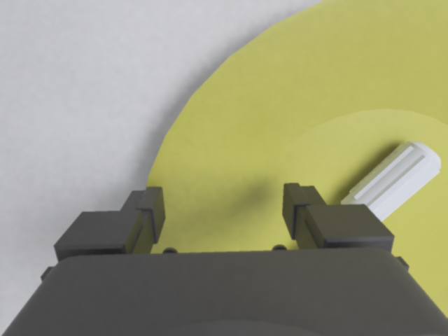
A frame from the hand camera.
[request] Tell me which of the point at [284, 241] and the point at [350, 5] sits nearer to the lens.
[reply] The point at [350, 5] is in front.
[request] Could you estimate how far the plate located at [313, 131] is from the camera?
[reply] About 166 mm from the camera.
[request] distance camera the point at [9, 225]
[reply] 187 mm, roughly.
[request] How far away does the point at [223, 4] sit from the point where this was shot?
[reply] 147 mm from the camera.
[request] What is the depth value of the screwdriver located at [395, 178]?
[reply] It's 155 mm away.
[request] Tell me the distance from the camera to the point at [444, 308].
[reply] The depth is 209 mm.
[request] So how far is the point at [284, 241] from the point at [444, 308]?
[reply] I get 126 mm.
